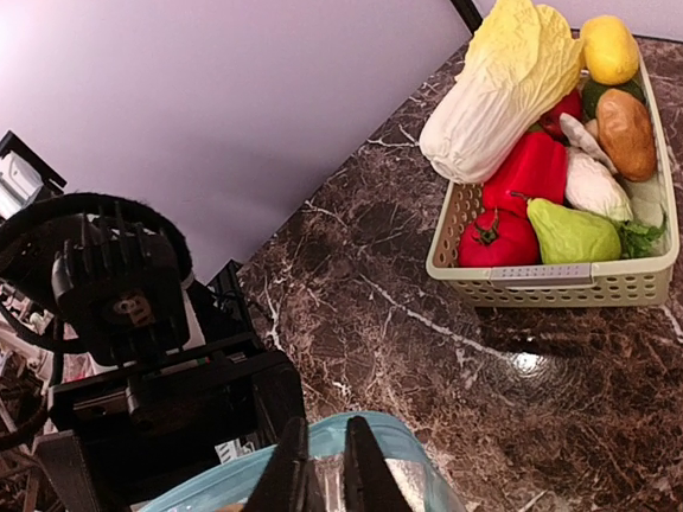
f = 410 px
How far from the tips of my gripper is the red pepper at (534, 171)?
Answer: 311 millimetres.
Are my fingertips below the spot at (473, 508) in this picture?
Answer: No.
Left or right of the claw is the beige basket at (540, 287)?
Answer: Right.
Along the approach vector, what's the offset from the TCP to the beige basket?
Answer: 172 millimetres.
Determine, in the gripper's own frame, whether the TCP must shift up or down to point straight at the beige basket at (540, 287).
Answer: Down.
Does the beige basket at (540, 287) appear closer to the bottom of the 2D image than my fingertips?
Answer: No.
